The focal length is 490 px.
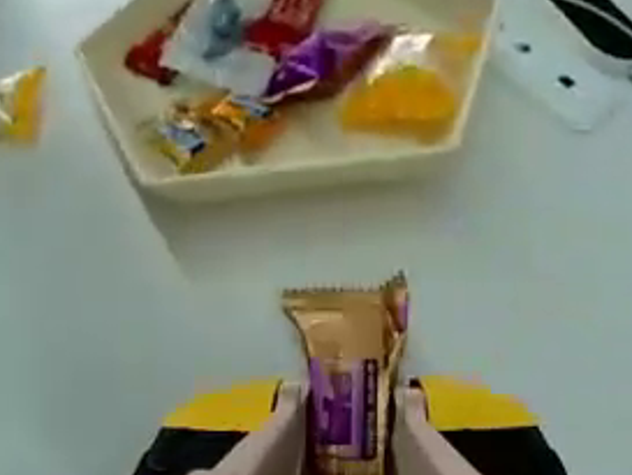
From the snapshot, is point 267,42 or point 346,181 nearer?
point 346,181

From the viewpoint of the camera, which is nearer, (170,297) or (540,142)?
(170,297)

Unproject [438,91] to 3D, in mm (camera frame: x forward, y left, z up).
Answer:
(193, -51, 60)

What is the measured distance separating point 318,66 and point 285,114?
0.03 m

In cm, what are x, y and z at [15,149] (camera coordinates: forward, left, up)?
(23.0, 16.6, 4.1)

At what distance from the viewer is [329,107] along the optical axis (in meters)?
0.21

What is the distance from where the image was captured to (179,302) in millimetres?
181

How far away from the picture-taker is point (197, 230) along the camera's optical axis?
19.8cm

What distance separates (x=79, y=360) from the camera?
0.554ft

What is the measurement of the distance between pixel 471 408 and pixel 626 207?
150 mm

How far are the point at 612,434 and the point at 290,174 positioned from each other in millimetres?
150

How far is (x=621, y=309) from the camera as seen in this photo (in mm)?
164

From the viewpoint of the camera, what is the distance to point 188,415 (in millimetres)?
94

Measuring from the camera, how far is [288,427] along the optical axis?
96 mm

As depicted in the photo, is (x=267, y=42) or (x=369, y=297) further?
(x=267, y=42)

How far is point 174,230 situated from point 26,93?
0.14 meters

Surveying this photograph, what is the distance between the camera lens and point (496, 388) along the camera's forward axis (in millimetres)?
156
